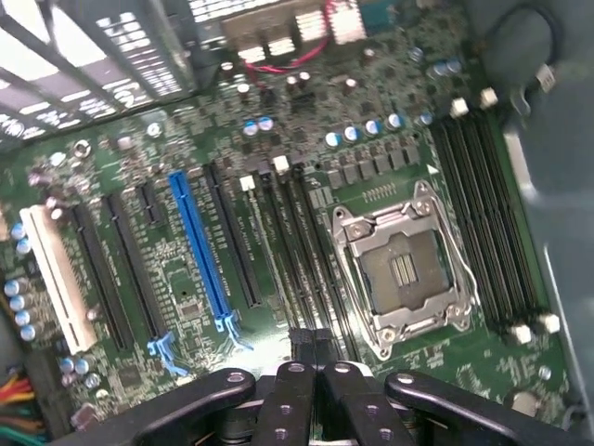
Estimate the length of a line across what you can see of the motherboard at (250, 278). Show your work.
True span ≈ 32.2 cm
Opposite edges: (24, 341), (520, 203)
Span in pixels = √((520 - 24)² + (341 - 203)²) = 515 px
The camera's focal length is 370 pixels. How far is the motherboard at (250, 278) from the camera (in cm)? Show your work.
Distance = focal length · true span / span in pixels = 370 · 32.2 / 515 = 23.1 cm
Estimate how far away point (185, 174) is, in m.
0.22
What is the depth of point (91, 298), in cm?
21.8
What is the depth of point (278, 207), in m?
0.23
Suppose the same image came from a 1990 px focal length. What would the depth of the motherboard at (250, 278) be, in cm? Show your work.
Distance = focal length · true span / span in pixels = 1990 · 32.2 / 515 = 124.4 cm
